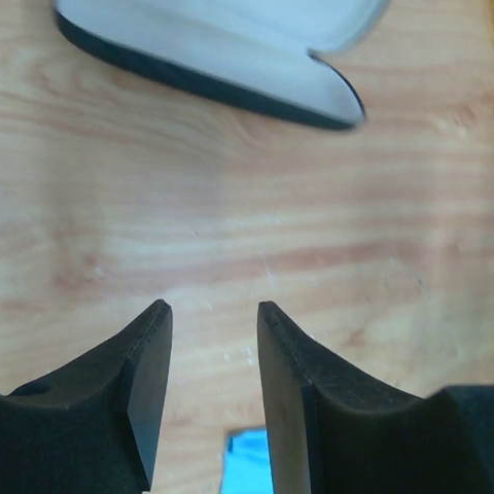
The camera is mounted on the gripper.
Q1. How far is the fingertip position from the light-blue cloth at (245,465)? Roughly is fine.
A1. around 8 in

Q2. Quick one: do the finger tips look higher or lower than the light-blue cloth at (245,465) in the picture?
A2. higher

